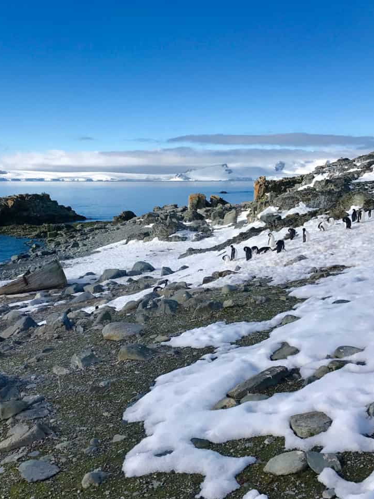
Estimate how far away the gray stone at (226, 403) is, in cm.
585.5
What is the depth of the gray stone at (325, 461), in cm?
417.2
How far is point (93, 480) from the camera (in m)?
4.605
